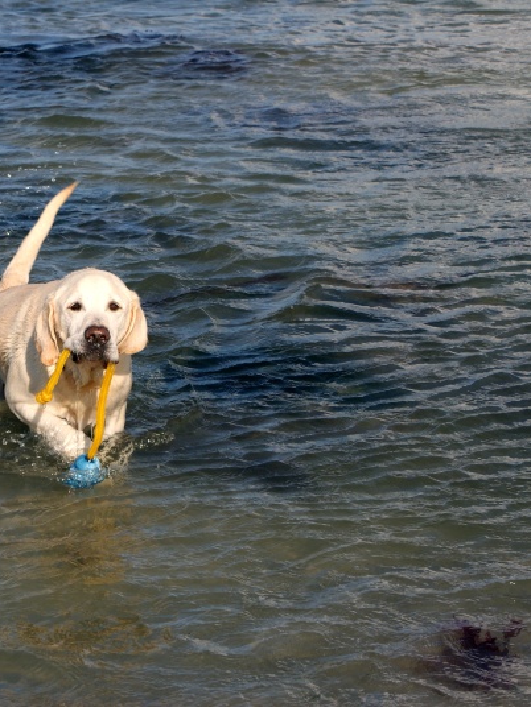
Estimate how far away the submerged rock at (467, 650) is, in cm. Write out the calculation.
Edges: (423, 667), (523, 625)
Actual size ≈ 40.0 cm
Size in the image = √((523 − 423)² + (667 − 625)²) = 108 px
Focal length ≈ 1290 px
Distance from the camera = focal length × actual size / size in the image = 1290 × 40.0 / 108 = 477.8 cm
